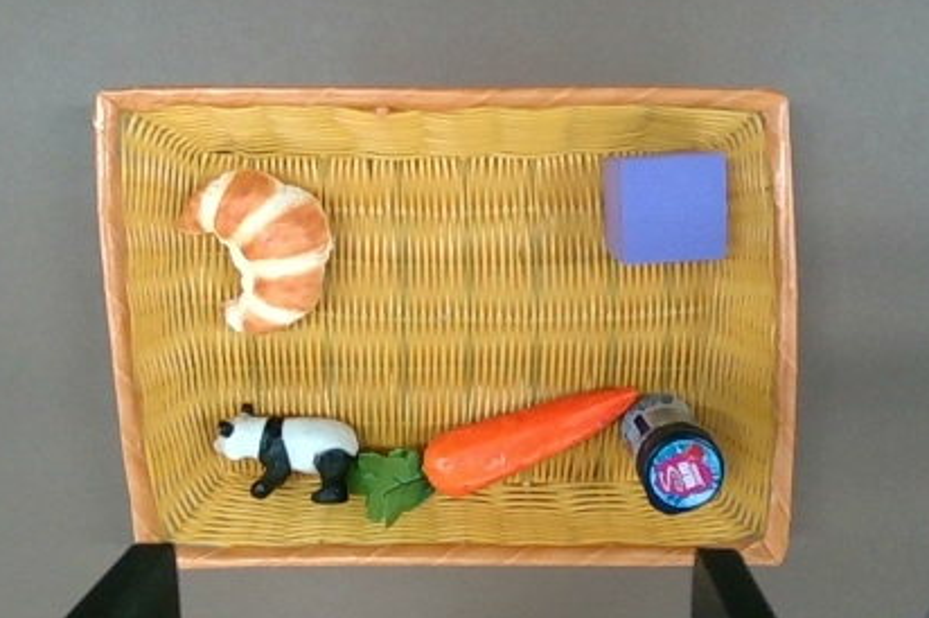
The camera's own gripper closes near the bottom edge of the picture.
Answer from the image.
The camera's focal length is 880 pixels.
* **remaining stroke from the gripper tips to the toy panda:** 37.5 cm.
* **jaw tips to the basket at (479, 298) forward along the tool axis:** 40.5 cm.
* **TCP centering move for the basket:** Right by 0.3 cm and up by 0.8 cm.
* **the toy panda left or right of hand:** Left.
